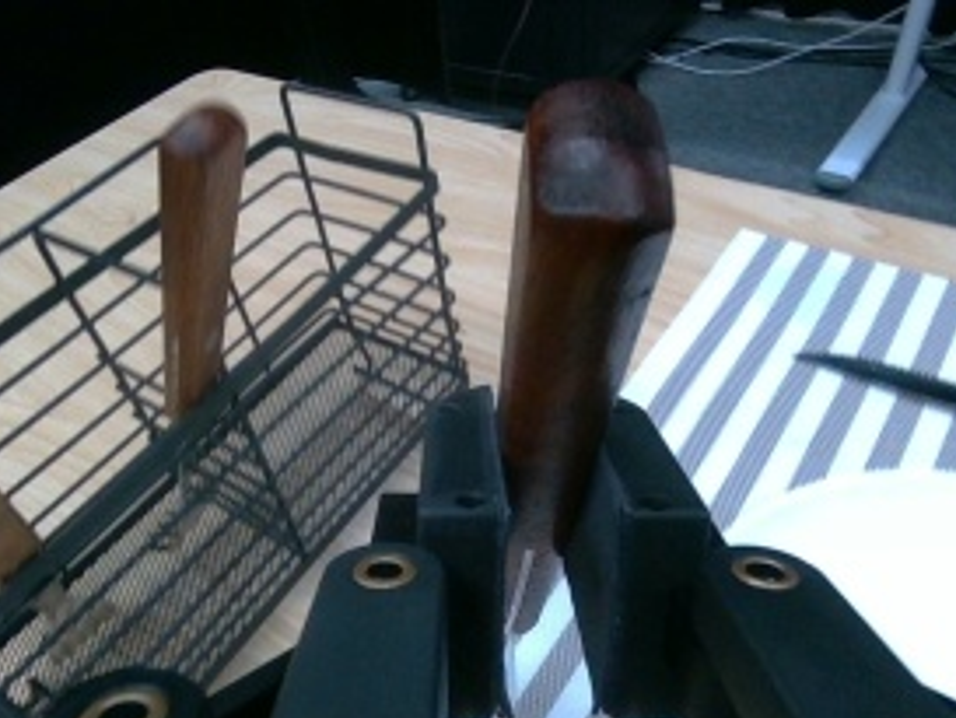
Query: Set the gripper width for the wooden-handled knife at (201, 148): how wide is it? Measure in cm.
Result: 1.4 centimetres
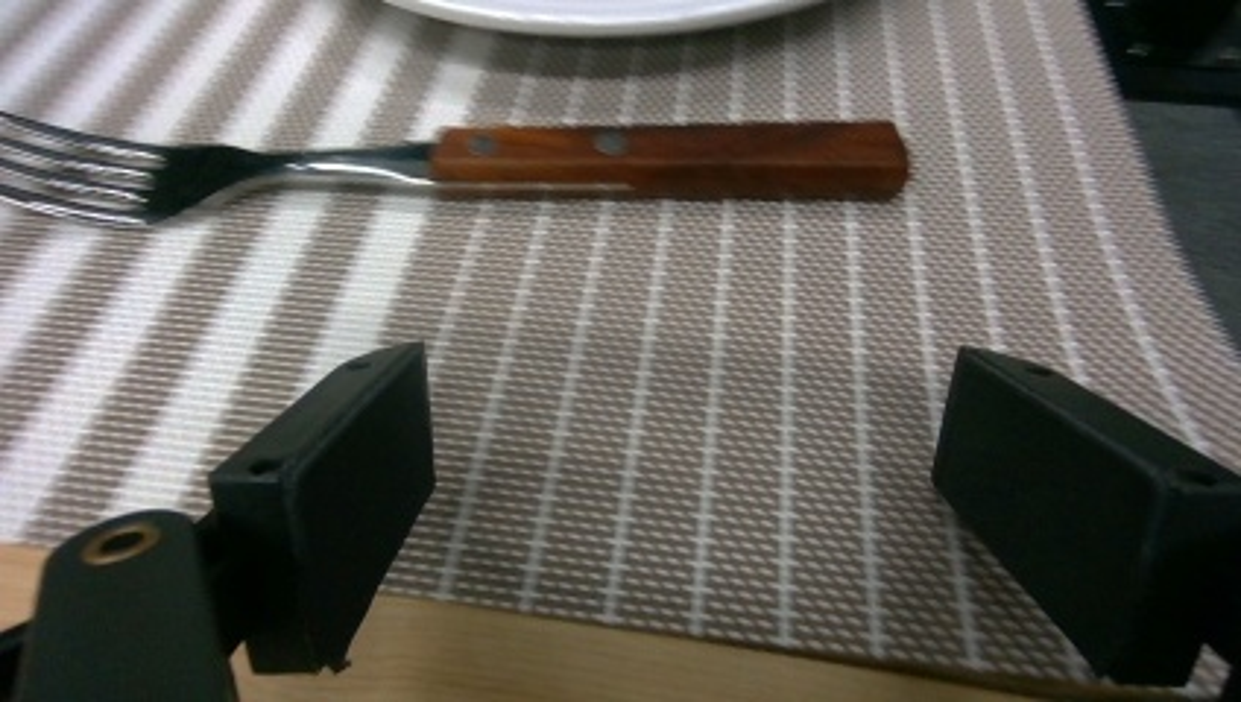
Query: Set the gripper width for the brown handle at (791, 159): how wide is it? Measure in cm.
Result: 1.4 centimetres
